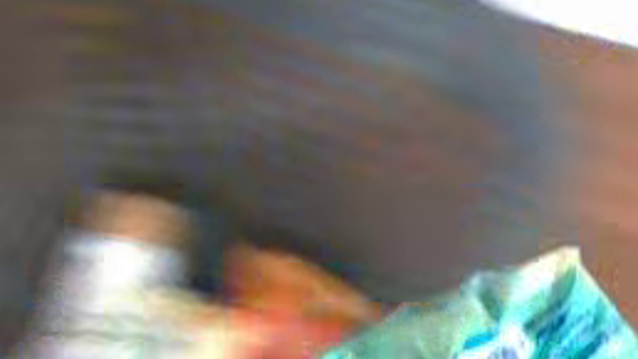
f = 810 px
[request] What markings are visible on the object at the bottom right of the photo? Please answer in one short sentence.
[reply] It bears blue and white markings on a teal-green surface.
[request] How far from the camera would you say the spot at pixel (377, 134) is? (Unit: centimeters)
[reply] It's about 35.9cm away.
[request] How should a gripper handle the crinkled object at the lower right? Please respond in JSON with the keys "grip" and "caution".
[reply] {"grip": "Pinch a raised fold gently between the fingers.", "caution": "Avoid squeezing hard, as the object appears thin and its contents are unknown."}
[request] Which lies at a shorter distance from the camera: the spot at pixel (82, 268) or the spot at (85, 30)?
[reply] Pretty sure it's the spot at (85, 30).
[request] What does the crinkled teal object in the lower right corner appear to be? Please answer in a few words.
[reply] A plastic bag or wrapper
